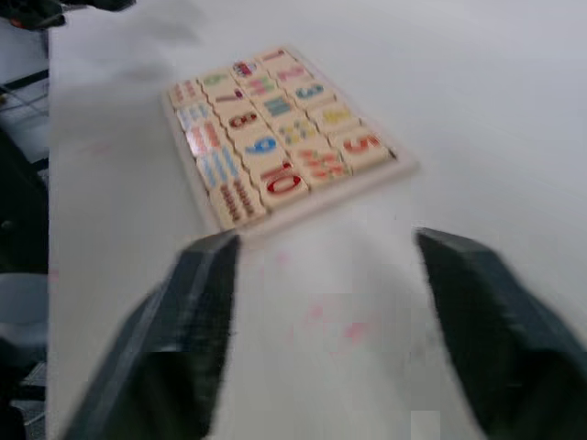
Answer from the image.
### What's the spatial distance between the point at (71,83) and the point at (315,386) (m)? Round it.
0.39 meters.

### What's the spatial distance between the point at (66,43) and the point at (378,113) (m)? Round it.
0.42 meters.

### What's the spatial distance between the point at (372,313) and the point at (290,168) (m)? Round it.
0.10 meters.

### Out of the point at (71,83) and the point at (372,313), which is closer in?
The point at (372,313).

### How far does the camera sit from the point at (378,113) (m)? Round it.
0.25 meters.

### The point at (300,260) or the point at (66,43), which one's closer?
The point at (300,260).

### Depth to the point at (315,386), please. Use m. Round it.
0.14 meters.

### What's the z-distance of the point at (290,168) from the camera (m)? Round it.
0.22 meters.

